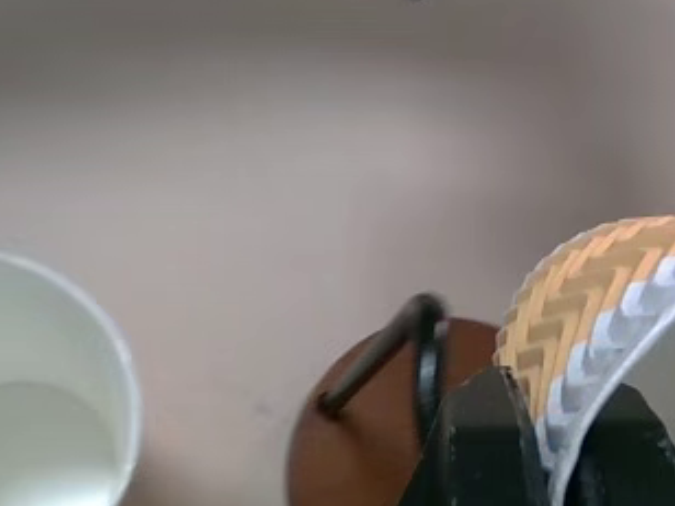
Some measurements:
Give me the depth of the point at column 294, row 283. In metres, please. around 0.287 metres
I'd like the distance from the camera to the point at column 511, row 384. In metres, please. around 0.080 metres
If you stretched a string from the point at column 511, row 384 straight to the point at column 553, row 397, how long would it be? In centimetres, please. around 0.7 centimetres
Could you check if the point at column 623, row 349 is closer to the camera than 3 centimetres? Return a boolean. false
